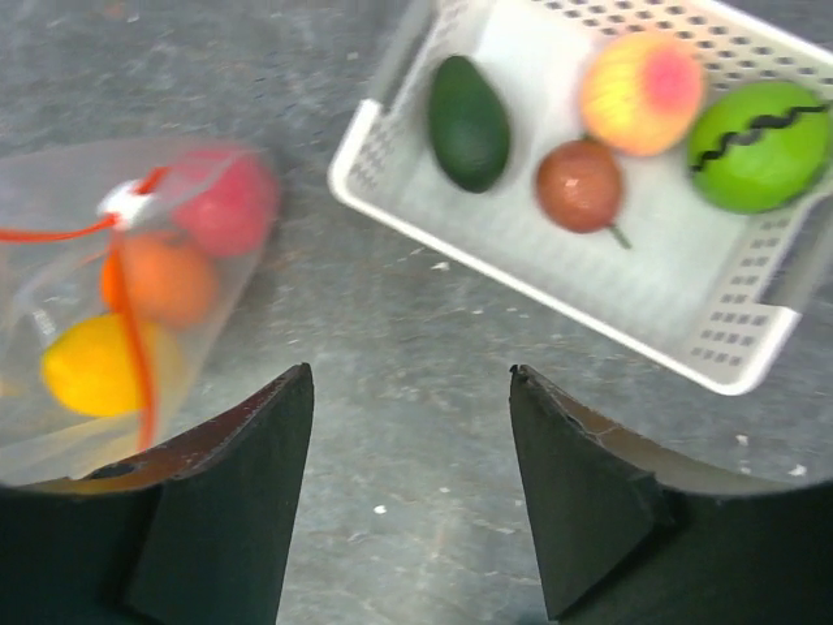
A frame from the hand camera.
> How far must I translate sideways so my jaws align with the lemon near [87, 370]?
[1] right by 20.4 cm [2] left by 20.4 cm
[2]
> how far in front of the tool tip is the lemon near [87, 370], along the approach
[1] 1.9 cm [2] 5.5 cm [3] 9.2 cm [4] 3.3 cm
[3]
